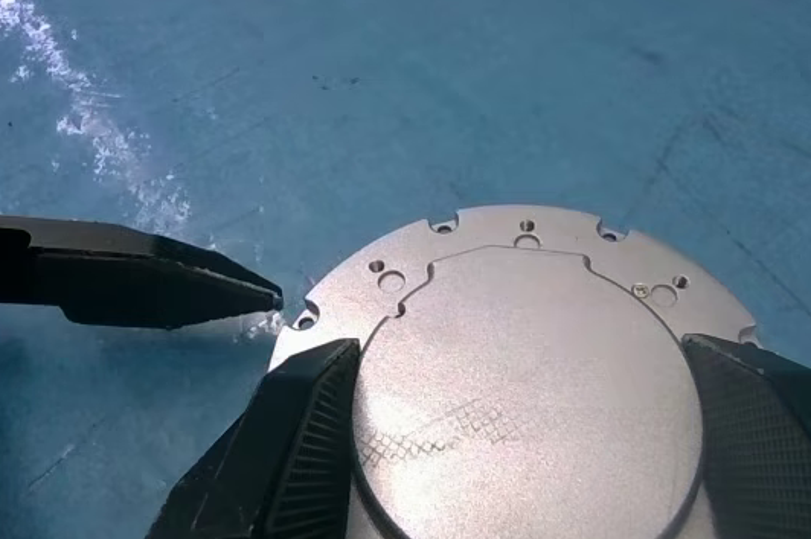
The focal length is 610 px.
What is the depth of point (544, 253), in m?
0.116
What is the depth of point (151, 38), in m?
0.246
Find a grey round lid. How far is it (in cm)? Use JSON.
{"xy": [528, 428], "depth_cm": 9.5}
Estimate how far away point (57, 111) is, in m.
0.222
